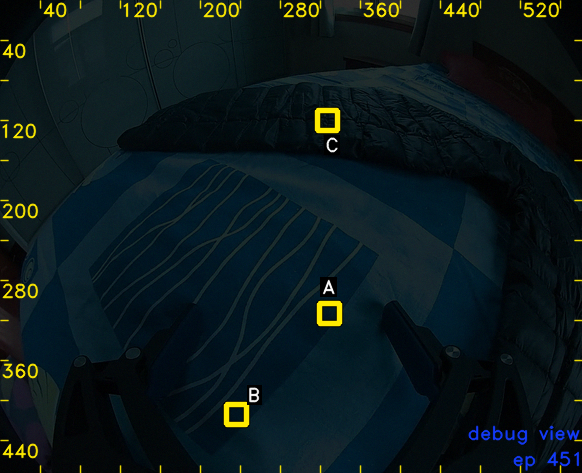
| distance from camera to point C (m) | 0.203 |
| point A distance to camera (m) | 0.111 |
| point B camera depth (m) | 0.080 |
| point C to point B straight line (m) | 0.248 |
